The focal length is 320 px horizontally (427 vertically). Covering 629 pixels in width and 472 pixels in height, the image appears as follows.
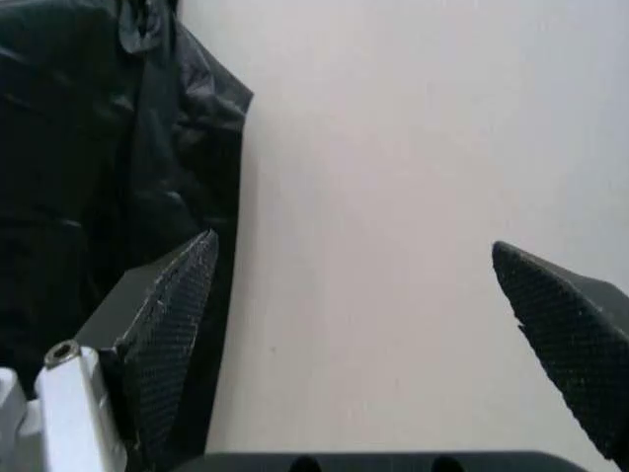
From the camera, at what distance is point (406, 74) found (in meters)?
0.447

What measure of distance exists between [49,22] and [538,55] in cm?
62.4

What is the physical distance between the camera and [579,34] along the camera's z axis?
45.9 centimetres

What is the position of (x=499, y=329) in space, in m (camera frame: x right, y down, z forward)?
(0.257, 0.098, 0.449)

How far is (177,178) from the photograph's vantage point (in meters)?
0.388

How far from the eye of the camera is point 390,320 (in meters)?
0.443

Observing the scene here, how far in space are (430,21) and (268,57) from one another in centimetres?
22.8

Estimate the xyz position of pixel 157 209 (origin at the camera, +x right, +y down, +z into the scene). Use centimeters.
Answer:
(-19.1, -2.4, 38.7)

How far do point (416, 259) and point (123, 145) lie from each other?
39.4 cm

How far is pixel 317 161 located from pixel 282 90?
8.7 centimetres

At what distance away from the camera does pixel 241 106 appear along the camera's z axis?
1.253ft

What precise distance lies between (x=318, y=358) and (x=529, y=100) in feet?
1.320

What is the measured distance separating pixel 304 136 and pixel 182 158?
6.27 inches

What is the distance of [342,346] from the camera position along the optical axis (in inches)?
17.34

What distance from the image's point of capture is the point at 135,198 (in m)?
0.386

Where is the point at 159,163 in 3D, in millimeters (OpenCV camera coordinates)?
(-189, -66, 388)

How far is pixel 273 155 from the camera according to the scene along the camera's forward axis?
440 mm

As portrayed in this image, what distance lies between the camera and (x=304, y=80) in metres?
0.441
